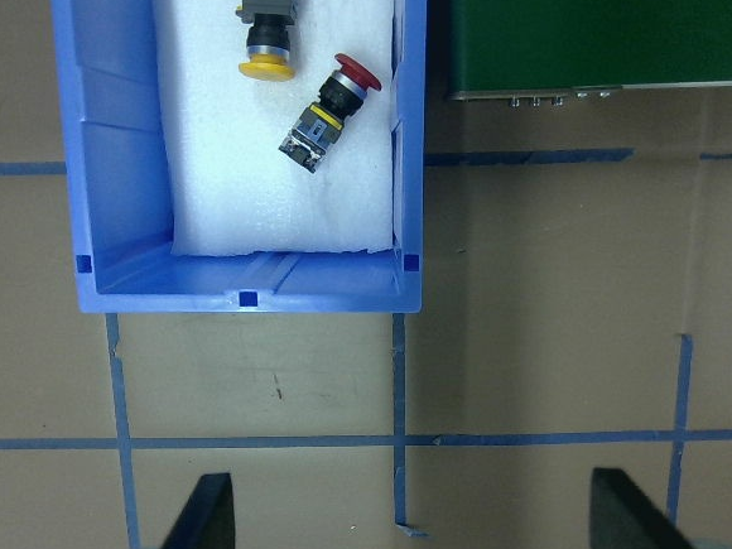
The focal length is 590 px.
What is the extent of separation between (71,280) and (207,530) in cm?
43.6

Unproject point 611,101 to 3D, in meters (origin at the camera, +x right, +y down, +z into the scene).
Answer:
(0.190, -0.134, 0.455)

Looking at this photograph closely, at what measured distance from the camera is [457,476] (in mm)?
532

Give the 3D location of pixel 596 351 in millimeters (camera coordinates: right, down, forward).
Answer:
(198, 66, 503)

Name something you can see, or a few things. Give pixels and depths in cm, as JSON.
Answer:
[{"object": "yellow button", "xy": [266, 27], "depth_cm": 39.7}, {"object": "red button", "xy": [332, 112], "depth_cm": 41.1}]

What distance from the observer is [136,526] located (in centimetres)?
54.9

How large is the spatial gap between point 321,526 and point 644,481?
298 mm

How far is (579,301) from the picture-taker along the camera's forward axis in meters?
0.49

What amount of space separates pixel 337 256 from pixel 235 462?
0.728 ft

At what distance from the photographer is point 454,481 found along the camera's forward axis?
0.53 m

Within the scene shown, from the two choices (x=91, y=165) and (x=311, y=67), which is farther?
(x=311, y=67)

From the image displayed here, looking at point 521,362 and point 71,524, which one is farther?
point 71,524

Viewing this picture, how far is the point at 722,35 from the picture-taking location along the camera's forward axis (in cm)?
37.9

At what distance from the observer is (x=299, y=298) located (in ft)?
1.13

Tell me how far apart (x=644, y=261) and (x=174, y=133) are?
386 mm

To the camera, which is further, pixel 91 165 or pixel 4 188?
pixel 4 188

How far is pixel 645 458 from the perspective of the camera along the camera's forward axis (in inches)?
20.75

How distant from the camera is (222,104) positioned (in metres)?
0.43
